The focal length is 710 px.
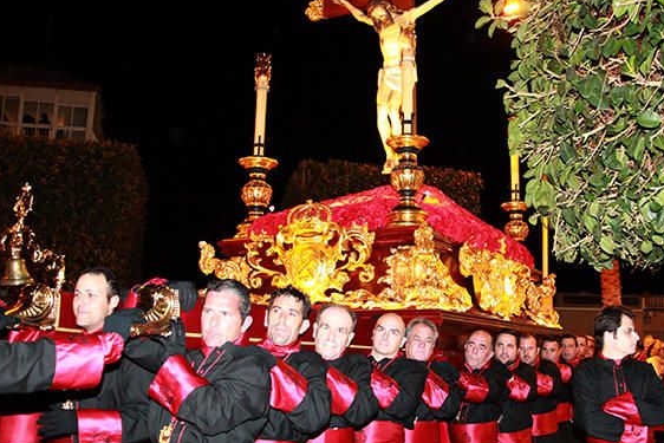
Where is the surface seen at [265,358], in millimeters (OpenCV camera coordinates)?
(-321, 670, 3520)

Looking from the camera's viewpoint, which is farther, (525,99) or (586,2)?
(525,99)

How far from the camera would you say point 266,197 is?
805cm

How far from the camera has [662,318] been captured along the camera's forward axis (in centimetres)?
3983

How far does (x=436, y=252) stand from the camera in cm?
642

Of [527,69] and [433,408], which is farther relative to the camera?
[433,408]

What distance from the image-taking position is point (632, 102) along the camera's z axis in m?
1.95

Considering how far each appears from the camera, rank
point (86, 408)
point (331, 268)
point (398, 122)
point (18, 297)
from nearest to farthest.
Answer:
point (86, 408) < point (18, 297) < point (331, 268) < point (398, 122)

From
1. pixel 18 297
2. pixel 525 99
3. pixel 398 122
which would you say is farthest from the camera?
pixel 398 122

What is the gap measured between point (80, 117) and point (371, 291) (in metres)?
23.3

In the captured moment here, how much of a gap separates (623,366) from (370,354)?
71.5 inches

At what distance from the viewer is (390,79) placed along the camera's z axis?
24.8 ft

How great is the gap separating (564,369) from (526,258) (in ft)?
4.54

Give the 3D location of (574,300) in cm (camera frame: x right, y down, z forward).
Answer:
(1383, 451, 3945)

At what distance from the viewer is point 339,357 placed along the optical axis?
457cm

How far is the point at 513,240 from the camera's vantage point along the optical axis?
26.9 ft

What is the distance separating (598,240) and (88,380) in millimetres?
2256

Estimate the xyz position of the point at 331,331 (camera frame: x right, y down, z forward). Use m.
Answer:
(0.00, 0.67, 4.37)

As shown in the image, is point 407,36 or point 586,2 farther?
point 407,36

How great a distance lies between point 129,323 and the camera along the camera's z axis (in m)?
3.58

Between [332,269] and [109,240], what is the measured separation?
324 inches

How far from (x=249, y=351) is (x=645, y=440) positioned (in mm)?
2929

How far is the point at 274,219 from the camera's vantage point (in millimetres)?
7328
